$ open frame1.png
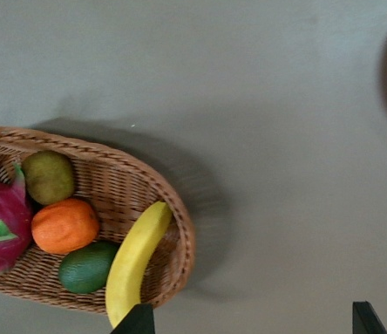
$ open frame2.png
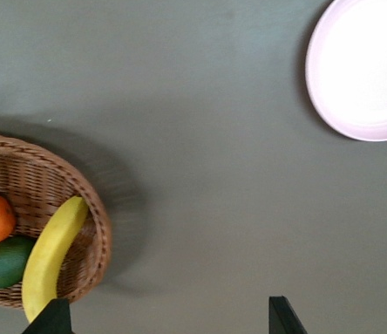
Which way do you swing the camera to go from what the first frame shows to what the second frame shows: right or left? Right.
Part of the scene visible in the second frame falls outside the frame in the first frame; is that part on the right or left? Right.
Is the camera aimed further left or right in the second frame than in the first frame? Right.
